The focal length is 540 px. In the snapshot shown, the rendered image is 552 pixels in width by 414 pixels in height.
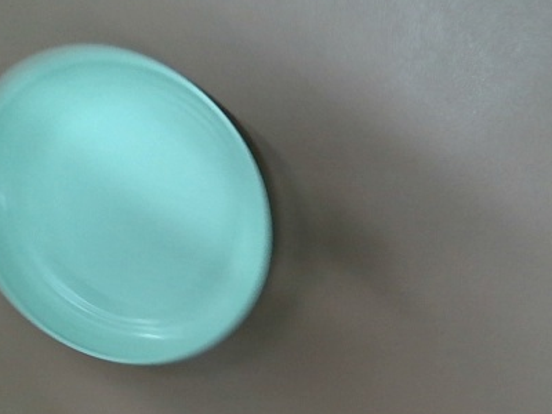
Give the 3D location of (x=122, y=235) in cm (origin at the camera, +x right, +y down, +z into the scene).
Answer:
(-10.2, 1.9, 35.4)

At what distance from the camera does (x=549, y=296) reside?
12.44 inches

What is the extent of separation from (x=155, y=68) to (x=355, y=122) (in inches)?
4.55

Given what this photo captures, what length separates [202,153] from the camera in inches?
12.98

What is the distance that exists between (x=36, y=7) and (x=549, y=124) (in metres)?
0.304

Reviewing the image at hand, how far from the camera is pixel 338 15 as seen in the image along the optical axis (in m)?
0.302

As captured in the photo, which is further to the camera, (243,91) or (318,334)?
(318,334)

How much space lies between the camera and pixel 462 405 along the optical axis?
1.124ft

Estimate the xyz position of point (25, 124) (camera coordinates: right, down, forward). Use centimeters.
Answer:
(-15.7, -5.1, 34.2)

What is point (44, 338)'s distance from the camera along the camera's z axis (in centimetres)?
39.1

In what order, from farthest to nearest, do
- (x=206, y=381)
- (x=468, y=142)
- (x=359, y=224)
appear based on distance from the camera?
1. (x=206, y=381)
2. (x=359, y=224)
3. (x=468, y=142)

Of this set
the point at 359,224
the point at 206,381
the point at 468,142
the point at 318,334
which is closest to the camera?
the point at 468,142

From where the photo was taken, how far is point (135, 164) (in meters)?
0.340

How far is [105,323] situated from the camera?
1.194 ft

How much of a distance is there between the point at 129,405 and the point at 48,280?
0.111m

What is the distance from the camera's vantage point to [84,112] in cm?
33.7

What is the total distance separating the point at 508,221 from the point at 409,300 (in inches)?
2.96

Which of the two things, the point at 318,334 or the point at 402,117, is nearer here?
the point at 402,117

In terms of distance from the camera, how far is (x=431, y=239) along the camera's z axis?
1.055 feet

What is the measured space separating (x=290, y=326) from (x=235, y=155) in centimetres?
12.0

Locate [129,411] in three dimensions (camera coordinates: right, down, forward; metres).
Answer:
(-0.112, 0.156, 0.394)

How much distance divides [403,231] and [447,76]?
91mm

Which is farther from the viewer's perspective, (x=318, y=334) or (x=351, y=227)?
(x=318, y=334)
